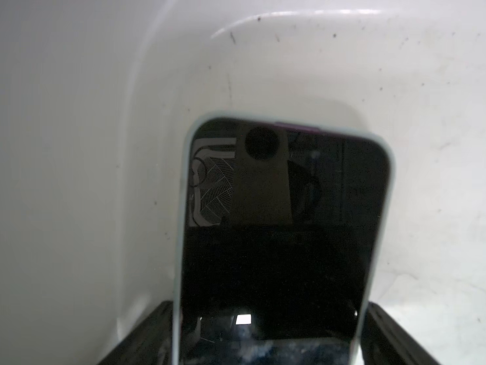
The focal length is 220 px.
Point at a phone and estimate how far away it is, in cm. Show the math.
Pixel: (271, 343)
Edges: (179, 253), (371, 268)
Span in pixels = sqrt((371 - 179)^2 + (268 - 253)^2) = 193 px
True span: about 7.1 cm
Depth = focal length * true span / span in pixels = 220 * 7.1 / 193 = 8.1 cm
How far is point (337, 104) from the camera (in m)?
0.076
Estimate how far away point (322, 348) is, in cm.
8.4
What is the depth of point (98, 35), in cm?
7.1
